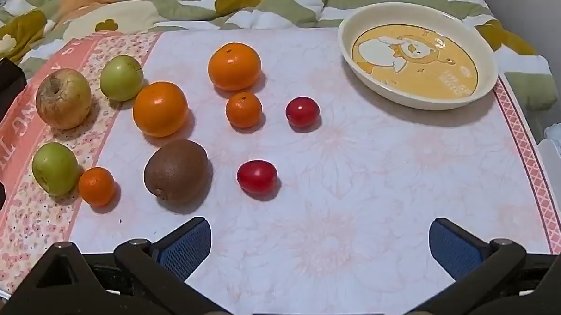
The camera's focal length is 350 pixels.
Jaw opening for the red cherry tomato at (257, 177)?
1) 4 cm 2) 24 cm 3) 12 cm 4) 7 cm
Answer: 1
distance the green apple at (57, 170) and the red cherry tomato at (257, 177)
1) 13 cm 2) 6 cm 3) 9 cm 4) 20 cm
Answer: 4
